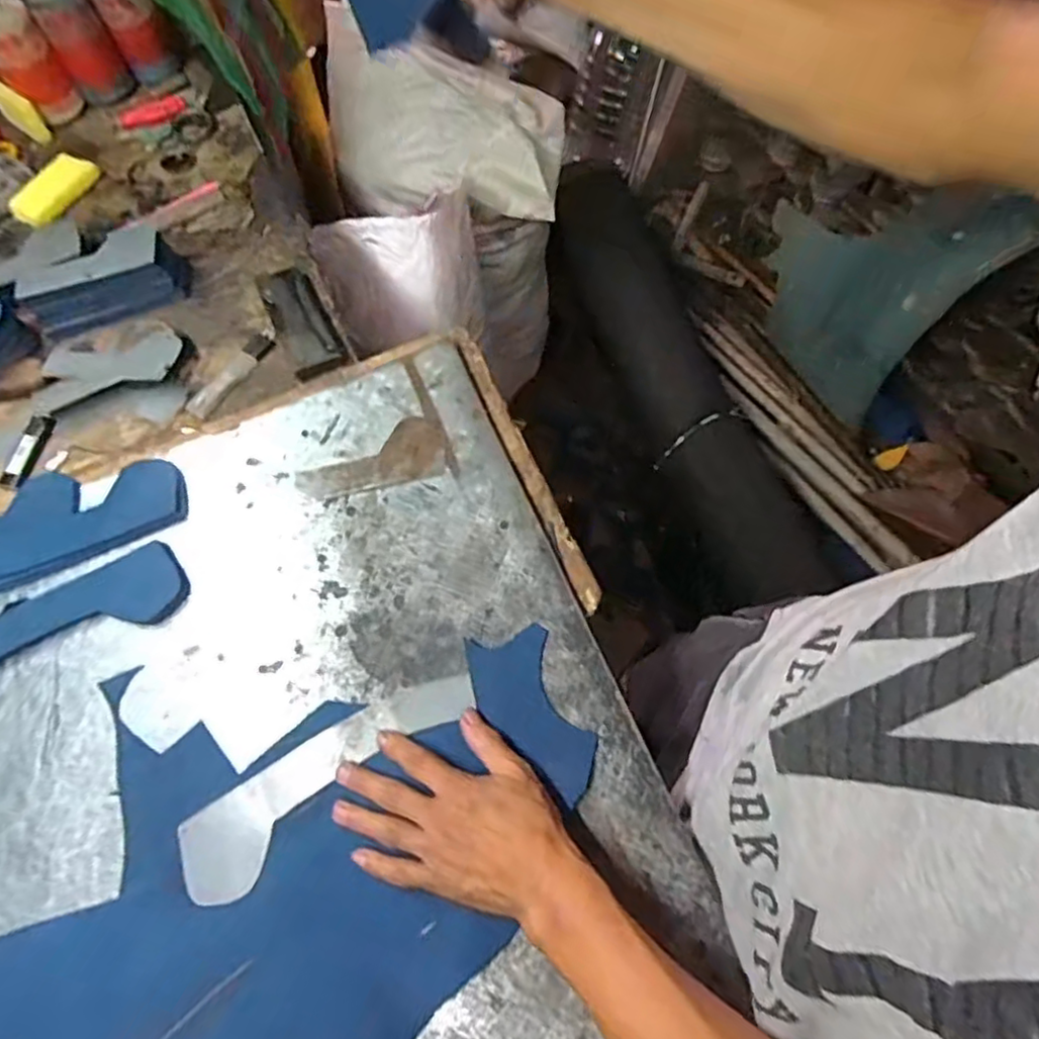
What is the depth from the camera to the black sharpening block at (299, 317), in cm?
69.7
